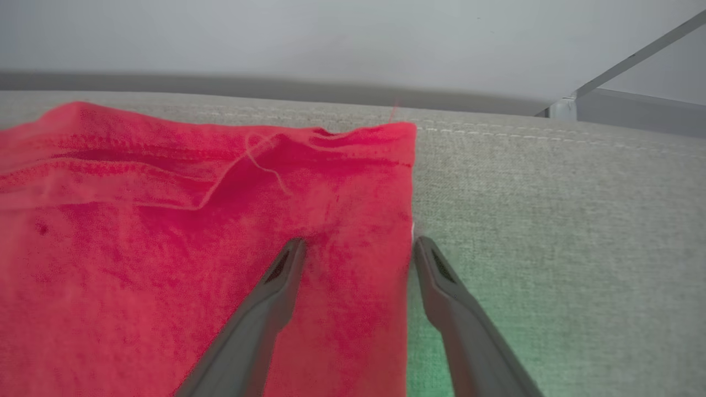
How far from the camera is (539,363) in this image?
0.399ft

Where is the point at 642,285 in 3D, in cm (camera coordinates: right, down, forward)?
(14.8, 4.4, 13.1)

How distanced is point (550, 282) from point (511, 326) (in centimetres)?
3.0

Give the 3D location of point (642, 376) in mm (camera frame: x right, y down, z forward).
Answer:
(142, 87, 122)

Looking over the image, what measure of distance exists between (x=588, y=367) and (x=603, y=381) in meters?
0.01

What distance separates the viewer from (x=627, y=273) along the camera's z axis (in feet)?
0.43

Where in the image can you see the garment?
(165,221)

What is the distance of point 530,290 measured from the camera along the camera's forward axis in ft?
0.43

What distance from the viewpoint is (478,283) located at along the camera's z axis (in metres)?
0.13

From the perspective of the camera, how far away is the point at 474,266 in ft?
0.43

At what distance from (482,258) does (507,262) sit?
0.01 metres

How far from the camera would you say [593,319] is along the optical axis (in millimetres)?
127

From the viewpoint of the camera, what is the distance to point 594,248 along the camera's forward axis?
0.13 meters

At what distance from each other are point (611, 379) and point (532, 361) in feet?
0.14

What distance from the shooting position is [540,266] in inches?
5.21
